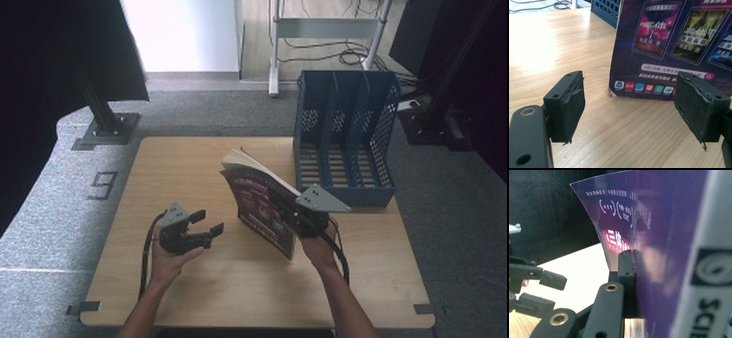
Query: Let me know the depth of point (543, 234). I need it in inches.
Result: 45.8
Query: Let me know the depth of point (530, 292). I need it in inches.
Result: 15.5
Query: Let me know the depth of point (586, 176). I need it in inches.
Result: 48.8
